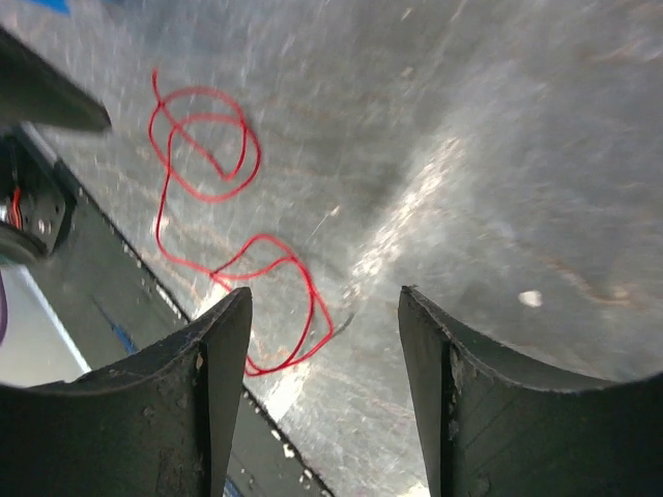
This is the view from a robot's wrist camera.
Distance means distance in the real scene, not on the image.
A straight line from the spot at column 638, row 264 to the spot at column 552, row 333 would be 4 cm long.
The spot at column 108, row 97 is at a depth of 30 cm.
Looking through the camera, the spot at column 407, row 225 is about 19 cm away.
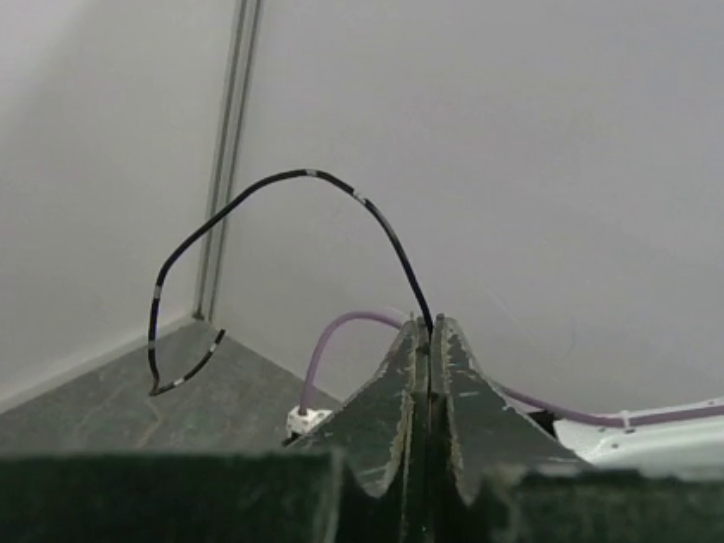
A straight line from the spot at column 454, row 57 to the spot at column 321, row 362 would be 54 cm long.
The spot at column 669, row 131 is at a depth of 74 cm.
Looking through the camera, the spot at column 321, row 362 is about 113 cm away.
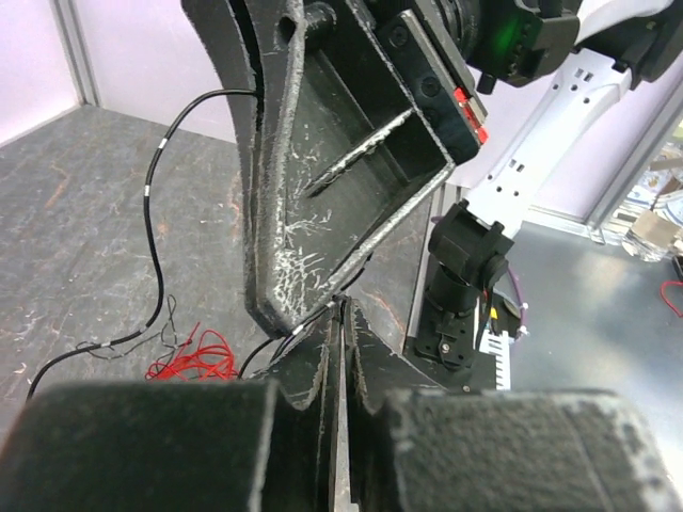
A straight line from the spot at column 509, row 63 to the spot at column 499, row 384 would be 37 cm long.
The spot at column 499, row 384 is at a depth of 48 cm.
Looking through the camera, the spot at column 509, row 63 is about 23 cm away.
